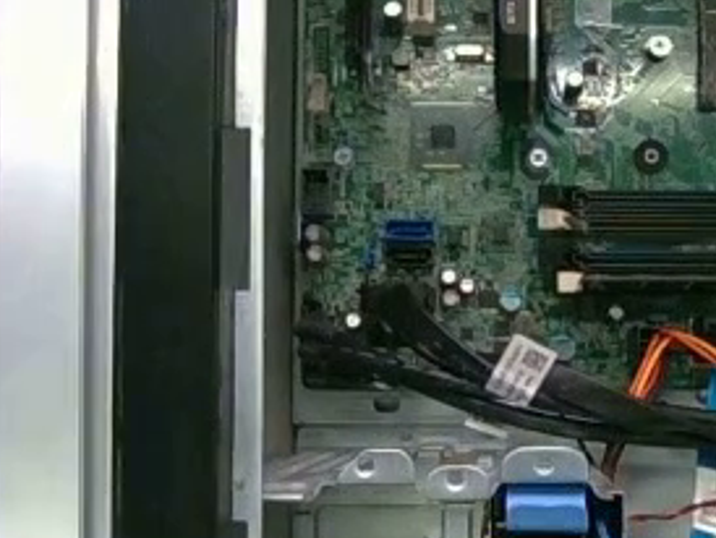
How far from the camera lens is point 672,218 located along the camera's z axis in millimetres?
338

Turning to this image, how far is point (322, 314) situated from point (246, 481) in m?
0.143

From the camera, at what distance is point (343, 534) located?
14.30 inches

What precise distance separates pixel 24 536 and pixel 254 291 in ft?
0.720

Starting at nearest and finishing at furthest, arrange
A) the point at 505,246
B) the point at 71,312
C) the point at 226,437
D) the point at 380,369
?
1. the point at 226,437
2. the point at 380,369
3. the point at 505,246
4. the point at 71,312

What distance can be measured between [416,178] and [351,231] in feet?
0.093

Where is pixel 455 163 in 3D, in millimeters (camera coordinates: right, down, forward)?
(34, -36, 356)

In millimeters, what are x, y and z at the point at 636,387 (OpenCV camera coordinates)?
(83, 35, 301)

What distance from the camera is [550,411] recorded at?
0.283 metres

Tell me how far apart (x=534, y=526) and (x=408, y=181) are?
177 millimetres

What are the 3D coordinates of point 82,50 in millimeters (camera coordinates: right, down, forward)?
(-98, -78, 400)

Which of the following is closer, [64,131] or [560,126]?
[560,126]

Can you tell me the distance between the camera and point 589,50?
35.5 cm

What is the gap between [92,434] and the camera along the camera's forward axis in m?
0.382

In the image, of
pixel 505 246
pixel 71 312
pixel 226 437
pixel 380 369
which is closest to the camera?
pixel 226 437

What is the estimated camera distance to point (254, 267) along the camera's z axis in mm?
207

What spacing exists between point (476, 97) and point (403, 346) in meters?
0.099

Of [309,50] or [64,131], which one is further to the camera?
[64,131]

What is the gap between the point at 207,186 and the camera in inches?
8.01

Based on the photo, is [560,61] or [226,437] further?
[560,61]

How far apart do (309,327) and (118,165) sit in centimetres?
13.8

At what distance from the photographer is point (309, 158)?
36.3cm

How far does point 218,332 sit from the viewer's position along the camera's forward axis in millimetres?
203
